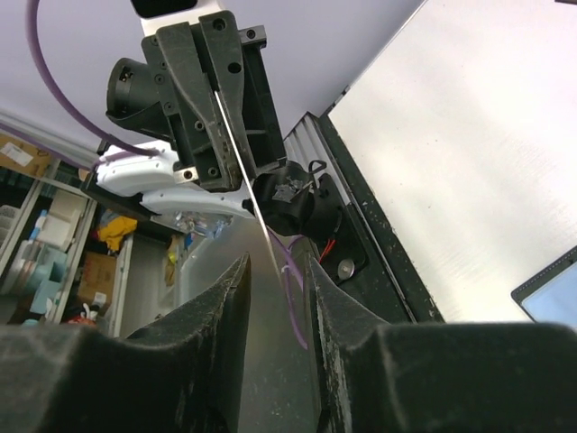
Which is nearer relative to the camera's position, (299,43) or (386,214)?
(386,214)

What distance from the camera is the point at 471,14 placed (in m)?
0.479

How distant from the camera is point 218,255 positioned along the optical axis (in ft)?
2.694

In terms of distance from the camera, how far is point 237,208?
480 millimetres

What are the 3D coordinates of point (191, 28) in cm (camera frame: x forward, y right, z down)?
(21.6, -6.1, -11.7)

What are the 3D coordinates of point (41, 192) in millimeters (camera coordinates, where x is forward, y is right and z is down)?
(2310, -1644, -171)

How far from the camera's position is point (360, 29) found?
63.3cm

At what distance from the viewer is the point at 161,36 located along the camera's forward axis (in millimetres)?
208

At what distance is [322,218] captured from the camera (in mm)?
506

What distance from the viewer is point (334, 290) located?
0.342 feet

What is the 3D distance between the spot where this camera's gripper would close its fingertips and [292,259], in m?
0.449

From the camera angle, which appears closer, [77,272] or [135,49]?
[135,49]

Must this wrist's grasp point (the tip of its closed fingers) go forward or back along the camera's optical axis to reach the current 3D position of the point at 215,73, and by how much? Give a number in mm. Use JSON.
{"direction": "forward", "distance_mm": 55}

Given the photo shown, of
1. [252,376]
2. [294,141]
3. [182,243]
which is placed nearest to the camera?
[252,376]

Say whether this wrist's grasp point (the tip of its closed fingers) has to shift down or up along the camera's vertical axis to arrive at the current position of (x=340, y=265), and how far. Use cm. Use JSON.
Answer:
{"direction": "down", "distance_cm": 4.7}

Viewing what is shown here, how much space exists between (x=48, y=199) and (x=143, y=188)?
232.5cm

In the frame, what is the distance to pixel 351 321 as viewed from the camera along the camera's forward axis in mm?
81

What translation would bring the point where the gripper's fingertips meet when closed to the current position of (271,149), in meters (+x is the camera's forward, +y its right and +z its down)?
(0.088, -0.007, -0.066)

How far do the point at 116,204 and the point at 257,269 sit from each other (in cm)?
27.3

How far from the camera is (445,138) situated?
44.1 cm

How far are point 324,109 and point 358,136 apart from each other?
0.623 ft

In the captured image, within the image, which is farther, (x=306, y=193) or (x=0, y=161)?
(x=0, y=161)

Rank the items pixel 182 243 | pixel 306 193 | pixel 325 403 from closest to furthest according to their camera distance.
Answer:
pixel 325 403, pixel 306 193, pixel 182 243

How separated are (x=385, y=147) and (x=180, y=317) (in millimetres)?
483

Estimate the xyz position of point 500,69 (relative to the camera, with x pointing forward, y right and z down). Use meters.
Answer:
(0.413, 0.248, -0.177)

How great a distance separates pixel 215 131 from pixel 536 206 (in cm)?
31.3

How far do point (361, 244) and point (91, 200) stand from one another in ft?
8.332
